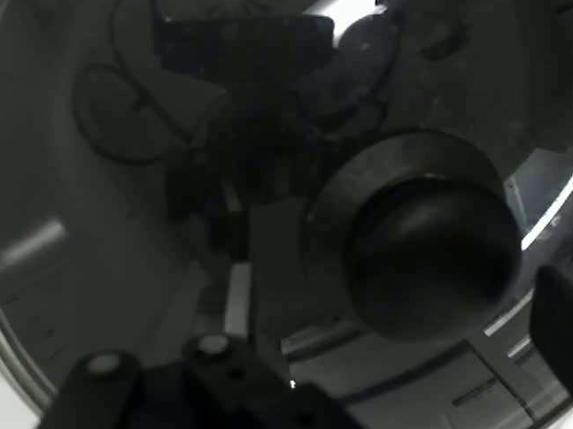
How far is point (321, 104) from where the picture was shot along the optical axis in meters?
0.295

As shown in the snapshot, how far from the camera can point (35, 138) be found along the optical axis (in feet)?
0.855

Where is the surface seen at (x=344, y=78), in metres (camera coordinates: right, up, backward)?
(0.026, 0.061, -0.293)

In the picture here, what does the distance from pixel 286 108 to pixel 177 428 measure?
201mm

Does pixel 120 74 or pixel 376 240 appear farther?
pixel 120 74

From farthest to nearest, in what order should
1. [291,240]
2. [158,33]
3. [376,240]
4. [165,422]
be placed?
[291,240] > [158,33] > [376,240] > [165,422]

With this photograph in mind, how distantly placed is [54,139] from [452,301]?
17.4 centimetres

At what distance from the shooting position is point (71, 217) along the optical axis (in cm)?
27.6

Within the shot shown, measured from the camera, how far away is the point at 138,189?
0.289 m

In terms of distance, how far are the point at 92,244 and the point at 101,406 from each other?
0.191 meters

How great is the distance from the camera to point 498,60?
29.3 centimetres

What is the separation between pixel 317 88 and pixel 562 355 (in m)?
0.175

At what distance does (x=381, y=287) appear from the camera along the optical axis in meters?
0.183

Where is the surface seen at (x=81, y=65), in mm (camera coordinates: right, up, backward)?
(-84, 61, -266)

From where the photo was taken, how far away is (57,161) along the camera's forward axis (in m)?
0.270

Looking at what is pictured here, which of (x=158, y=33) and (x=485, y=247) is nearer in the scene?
(x=485, y=247)

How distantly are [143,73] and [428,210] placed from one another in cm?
14.9

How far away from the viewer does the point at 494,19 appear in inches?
11.33

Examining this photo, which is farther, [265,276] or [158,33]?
[265,276]

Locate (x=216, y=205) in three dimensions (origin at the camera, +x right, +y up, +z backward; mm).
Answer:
(-33, 4, -303)

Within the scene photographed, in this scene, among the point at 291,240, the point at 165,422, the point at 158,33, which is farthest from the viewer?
the point at 291,240

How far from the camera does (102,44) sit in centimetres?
26.6
